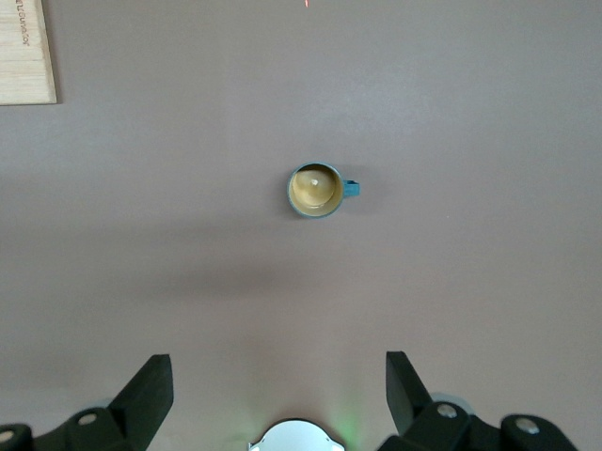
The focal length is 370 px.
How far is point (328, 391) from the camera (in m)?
0.695
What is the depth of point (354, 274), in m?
0.649
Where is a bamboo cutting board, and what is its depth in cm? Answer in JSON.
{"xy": [25, 69], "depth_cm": 58.9}
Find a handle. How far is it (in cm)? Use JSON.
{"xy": [352, 187], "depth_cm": 58.7}
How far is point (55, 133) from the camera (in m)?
0.615
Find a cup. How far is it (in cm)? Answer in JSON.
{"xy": [316, 188], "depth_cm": 61.4}
